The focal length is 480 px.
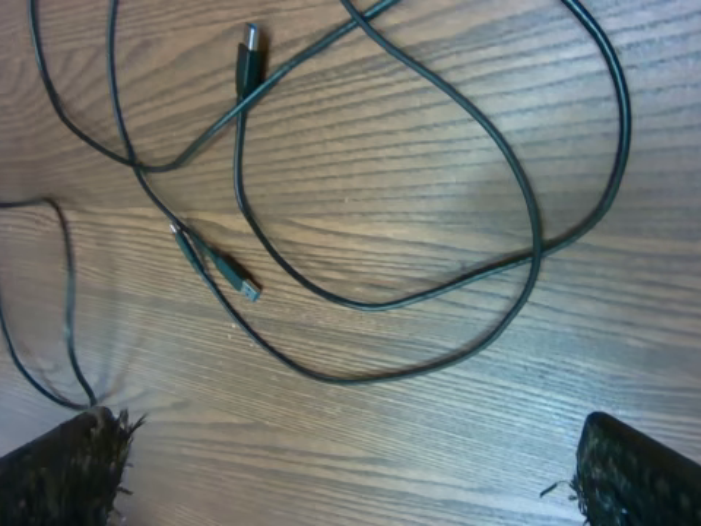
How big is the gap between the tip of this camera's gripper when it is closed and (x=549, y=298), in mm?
185

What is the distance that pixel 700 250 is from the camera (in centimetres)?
21.1

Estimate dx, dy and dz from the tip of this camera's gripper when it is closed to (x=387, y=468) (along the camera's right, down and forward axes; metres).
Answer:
(0.024, 0.107, 0.230)

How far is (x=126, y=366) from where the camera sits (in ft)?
1.42

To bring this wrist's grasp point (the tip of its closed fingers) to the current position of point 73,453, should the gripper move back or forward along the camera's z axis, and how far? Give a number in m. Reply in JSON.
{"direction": "back", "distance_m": 0.017}

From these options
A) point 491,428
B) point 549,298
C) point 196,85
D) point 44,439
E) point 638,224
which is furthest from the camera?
point 196,85

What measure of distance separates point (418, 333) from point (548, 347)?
0.07 meters

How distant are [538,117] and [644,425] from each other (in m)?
0.17

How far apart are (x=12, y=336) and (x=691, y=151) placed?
61.3cm

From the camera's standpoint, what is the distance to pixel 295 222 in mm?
308

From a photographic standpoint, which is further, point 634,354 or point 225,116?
point 225,116

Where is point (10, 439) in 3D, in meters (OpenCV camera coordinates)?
(-0.411, 0.213, 0.577)

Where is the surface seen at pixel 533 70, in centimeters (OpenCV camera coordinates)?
(8.8, -9.2, 22.3)

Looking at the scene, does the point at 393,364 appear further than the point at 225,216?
No

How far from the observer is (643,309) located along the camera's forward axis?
228 mm

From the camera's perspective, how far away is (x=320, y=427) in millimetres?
343

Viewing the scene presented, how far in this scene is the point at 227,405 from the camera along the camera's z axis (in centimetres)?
38.3

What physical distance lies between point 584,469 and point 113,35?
38.5cm

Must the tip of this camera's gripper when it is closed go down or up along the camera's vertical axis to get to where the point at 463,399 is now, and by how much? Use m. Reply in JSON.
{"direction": "down", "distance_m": 0.048}

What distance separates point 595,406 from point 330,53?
9.55 inches

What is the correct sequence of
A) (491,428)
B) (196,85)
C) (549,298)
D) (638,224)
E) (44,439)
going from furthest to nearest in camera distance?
1. (196,85)
2. (491,428)
3. (549,298)
4. (638,224)
5. (44,439)

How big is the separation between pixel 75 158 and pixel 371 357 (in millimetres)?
294

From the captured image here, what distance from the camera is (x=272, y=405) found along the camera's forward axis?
360 mm

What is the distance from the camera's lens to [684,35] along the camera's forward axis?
0.20m

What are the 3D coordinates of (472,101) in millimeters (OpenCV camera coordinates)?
(62, -82, 240)

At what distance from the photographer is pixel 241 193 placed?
32.0cm

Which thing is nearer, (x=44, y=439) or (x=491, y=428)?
(x=44, y=439)
